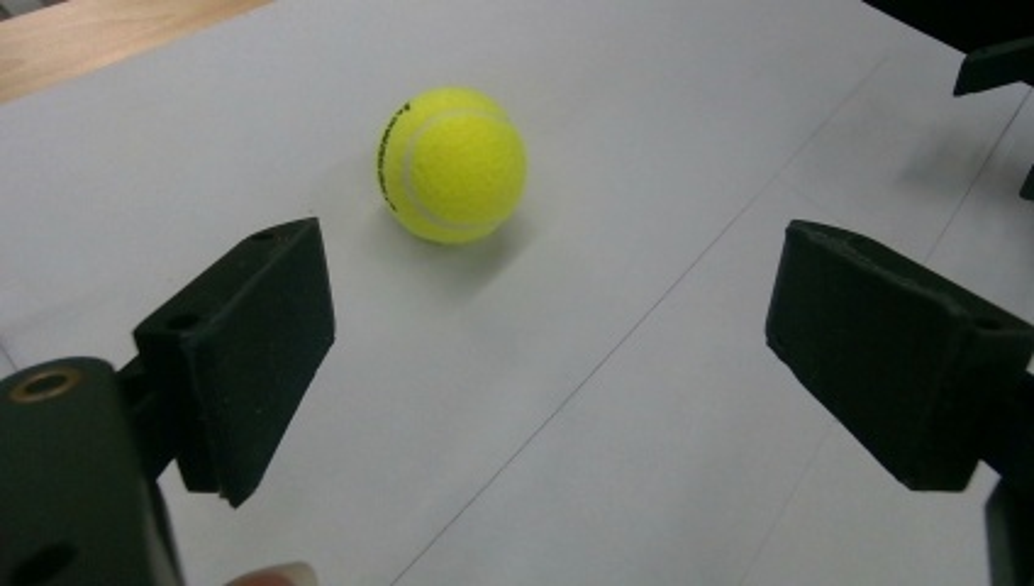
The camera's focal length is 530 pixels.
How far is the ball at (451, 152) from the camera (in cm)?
21.7
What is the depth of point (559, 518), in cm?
19.8
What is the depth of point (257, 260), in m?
0.081
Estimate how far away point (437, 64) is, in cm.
32.1
